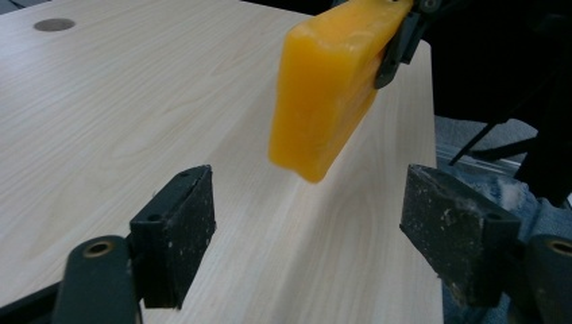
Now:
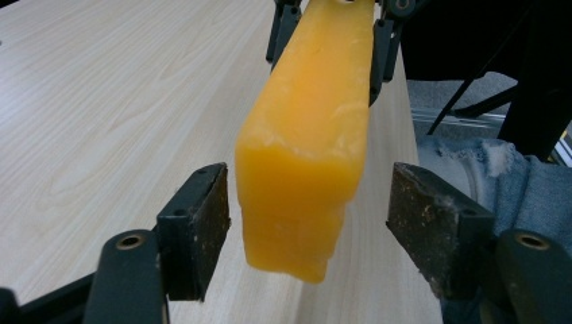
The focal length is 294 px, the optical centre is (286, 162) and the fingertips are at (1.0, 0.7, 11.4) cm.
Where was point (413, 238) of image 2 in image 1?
[431, 242]
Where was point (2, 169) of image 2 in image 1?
[72, 131]
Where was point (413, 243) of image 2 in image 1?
[431, 247]
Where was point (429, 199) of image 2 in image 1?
[449, 202]
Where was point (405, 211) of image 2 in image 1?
[421, 214]
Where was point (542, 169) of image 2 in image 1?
[552, 211]
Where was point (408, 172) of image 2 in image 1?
[424, 174]
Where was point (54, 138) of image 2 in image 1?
[117, 111]
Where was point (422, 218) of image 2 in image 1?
[442, 221]
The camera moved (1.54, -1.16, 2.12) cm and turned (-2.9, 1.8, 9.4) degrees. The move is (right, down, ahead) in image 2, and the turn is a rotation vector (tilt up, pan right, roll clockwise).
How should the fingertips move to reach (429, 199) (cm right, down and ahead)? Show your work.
In image 1: (449, 202)
Lens distortion: small
Without the rotation = (449, 202) rotated by (2.9, -1.8, -9.4) degrees = (440, 161)
Shift in y = 161 - 199 = -38 px
Pixels from centre = 161 - 162 = -1 px
Depth = (focal length × move down - pixels from centre × move ahead) / shift = (294 × (-1.16) - (-1) × 2.12) / (-38) = (-341.04 - (-2.12)) / (-38) = -338.92 / (-38) = 8.9 cm
Right of the camera = (x - centre x) × depth / focal length = (429 - 286) × 8.9 / 294 = 4.3 cm
Down from the camera = (y - centre y) × depth / focal length = (199 - 162) × 8.9 / 294 = 1.1 cm
Offset = (right, down, depth) - fingertips = (4.3, 1.1, 8.9) - (1.0, 0.7, 11.4) = (3.3, 0.4, -2.5) cm
Between the fingers? maybe
